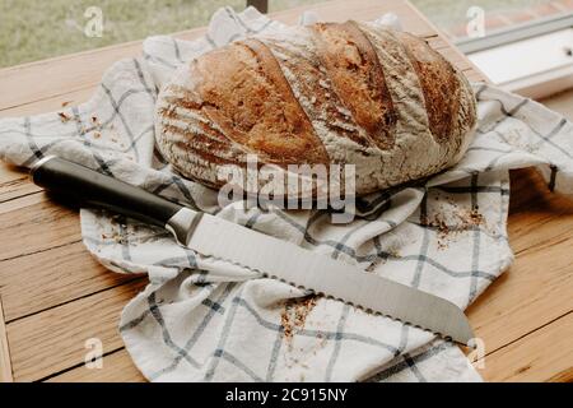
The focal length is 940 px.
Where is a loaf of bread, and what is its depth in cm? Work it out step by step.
Pixel: (318, 106)
Edge pixels: (158, 109), (474, 103)
Size in the image = sqrt((474 - 158)^2 + (109 - 103)^2) = 316 px
Real size: about 24.0 cm
Depth = focal length * real size / size in the image = 940 * 24.0 / 316 = 71.4 cm
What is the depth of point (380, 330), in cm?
65.3
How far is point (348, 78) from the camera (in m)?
0.71
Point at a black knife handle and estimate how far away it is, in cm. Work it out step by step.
Pixel: (102, 190)
Edge pixels: (32, 167), (172, 216)
Size in the image = sqrt((172 - 32)^2 + (216 - 167)^2) = 148 px
Real size: about 11.0 cm
Depth = focal length * real size / size in the image = 940 * 11.0 / 148 = 69.9 cm
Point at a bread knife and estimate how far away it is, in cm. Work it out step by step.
Pixel: (256, 251)
Edge pixels: (35, 167), (470, 332)
Size in the image = sqrt((470 - 35)^2 + (332 - 167)^2) = 465 px
Real size: about 33.4 cm
Depth = focal length * real size / size in the image = 940 * 33.4 / 465 = 67.5 cm
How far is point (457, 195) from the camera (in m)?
0.76
